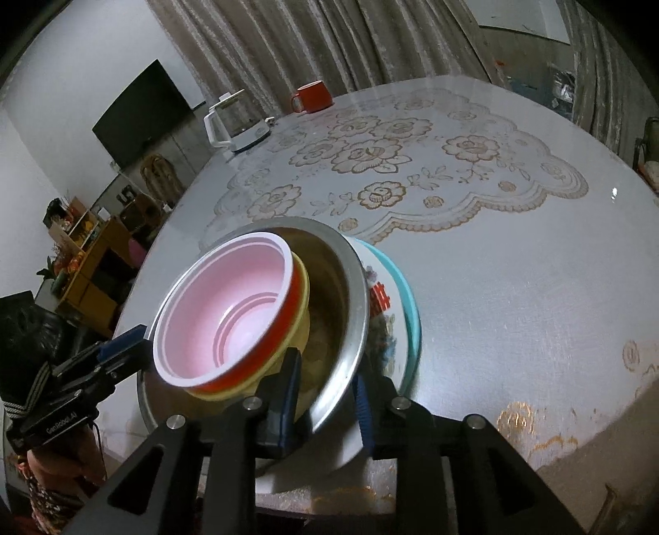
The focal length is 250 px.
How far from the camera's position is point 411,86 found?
53.2cm

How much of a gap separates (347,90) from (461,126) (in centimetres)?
159.0

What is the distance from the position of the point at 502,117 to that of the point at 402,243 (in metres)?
0.378

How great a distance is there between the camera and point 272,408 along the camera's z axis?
0.251ft

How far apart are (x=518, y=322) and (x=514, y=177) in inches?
7.38

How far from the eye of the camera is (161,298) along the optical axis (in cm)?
32.7

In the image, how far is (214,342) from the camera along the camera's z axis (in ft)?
0.566

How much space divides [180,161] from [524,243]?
2475 mm

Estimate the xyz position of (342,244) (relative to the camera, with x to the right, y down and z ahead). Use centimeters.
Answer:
(1.0, -2.5, 14.2)

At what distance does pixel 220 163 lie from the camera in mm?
642

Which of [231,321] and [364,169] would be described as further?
[364,169]

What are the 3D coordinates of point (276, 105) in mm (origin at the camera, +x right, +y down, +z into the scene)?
(-347, -1340, 1480)

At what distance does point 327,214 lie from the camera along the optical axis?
0.925 ft

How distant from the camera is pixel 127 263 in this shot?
2.276 metres

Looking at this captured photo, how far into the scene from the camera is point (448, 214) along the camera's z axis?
0.216 meters

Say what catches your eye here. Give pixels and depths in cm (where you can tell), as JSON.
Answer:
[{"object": "teal plate", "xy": [408, 317]}, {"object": "white floral plate", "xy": [377, 313], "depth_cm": 14.4}]

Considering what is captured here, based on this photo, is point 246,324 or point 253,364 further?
point 246,324

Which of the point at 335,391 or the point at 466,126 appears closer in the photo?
the point at 335,391
